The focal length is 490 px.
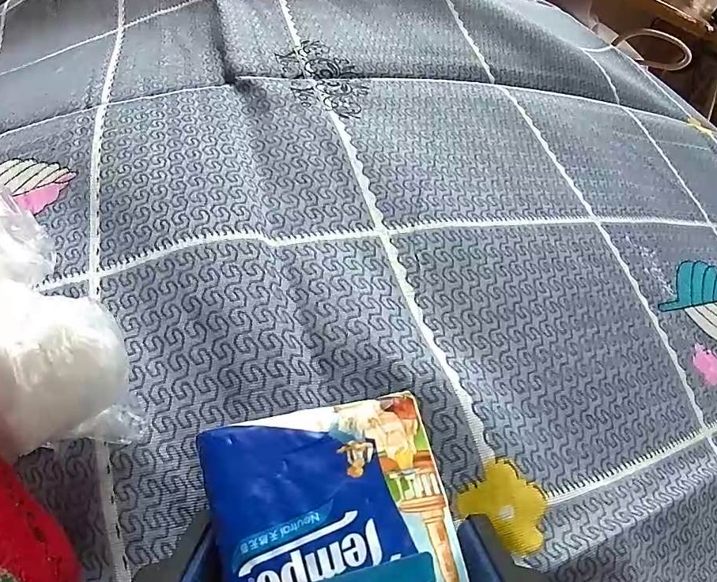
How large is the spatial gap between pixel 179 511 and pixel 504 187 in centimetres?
17.6

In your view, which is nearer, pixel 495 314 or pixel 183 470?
pixel 183 470

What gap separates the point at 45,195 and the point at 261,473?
14.9 centimetres

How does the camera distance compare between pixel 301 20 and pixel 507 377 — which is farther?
pixel 301 20

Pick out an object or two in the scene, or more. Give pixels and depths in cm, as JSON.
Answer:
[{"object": "grey checked tablecloth", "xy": [431, 173], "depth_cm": 19.6}, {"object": "tissue pack", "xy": [343, 575], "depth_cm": 8.3}]

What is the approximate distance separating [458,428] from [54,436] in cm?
10.6

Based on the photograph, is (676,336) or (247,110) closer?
(676,336)

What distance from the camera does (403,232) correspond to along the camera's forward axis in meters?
0.175

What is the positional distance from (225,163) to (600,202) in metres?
0.169

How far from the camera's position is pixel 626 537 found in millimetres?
117

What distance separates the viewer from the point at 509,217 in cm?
19.1

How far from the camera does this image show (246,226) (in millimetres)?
164

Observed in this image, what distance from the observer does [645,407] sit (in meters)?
0.149

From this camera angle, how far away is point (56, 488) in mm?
106

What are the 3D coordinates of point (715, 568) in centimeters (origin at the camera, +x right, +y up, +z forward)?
(12.9, -8.8, 11.5)

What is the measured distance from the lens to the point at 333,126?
0.203m

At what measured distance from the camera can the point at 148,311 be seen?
0.465 feet

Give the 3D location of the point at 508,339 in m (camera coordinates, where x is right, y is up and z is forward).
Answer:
(0.050, -0.015, 0.156)
